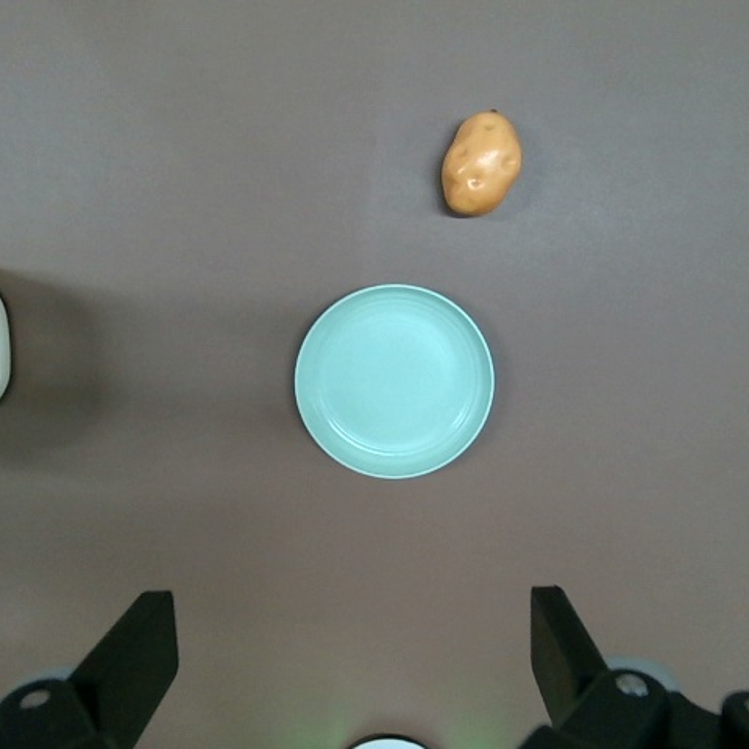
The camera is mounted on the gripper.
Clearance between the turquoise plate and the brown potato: 7.8 centimetres
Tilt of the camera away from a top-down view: 12°
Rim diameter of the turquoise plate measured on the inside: 18.3 centimetres
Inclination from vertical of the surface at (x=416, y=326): 88°
